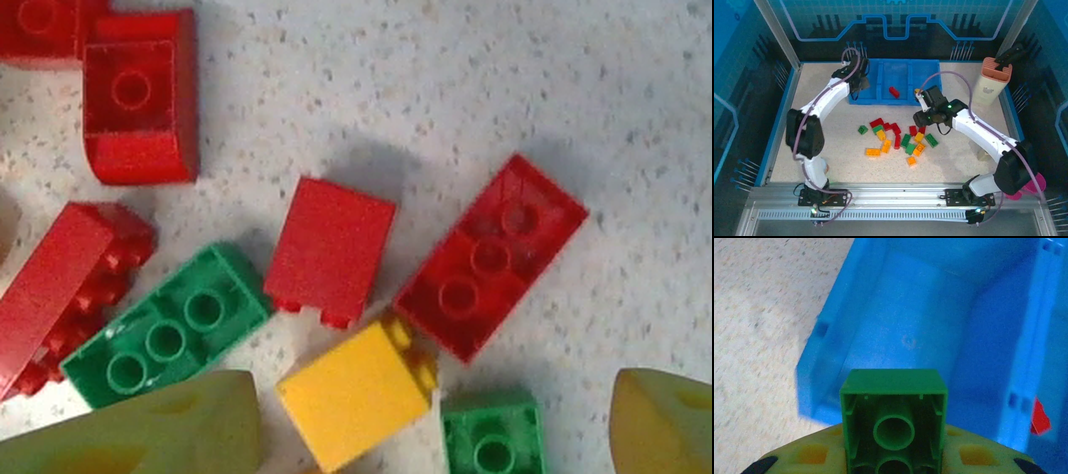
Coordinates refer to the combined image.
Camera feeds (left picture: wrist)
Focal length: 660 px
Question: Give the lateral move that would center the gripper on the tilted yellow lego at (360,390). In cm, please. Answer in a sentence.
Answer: Measured sideways from the fingers, the position of the tilted yellow lego at (360,390) is 2 cm to the left.

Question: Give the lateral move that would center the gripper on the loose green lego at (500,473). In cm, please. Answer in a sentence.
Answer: Measured sideways from the fingers, the position of the loose green lego at (500,473) is 2 cm to the right.

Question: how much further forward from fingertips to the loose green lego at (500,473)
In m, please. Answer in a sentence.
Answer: The forward distance from the fingertips along the gripper's pointing direction to the loose green lego at (500,473) is 0.07 m.

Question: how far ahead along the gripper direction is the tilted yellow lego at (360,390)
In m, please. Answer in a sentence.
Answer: The forward offset of the tilted yellow lego at (360,390) from the gripper's fingertips along the approach axis is 0.08 m.

